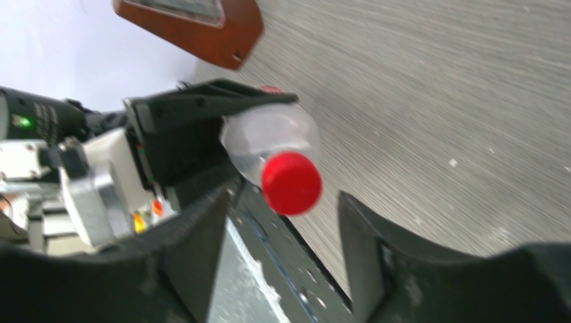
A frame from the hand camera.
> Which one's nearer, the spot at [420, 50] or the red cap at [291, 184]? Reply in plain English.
The red cap at [291, 184] is in front.
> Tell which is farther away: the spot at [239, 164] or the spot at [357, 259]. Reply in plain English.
the spot at [239, 164]
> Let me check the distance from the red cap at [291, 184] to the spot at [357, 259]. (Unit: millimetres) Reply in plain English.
Roughly 58 mm.
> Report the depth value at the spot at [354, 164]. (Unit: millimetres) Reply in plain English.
It's about 323 mm away.
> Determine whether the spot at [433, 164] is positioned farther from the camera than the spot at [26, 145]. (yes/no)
yes
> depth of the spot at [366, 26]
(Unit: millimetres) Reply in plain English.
The spot at [366, 26] sits about 311 mm away.
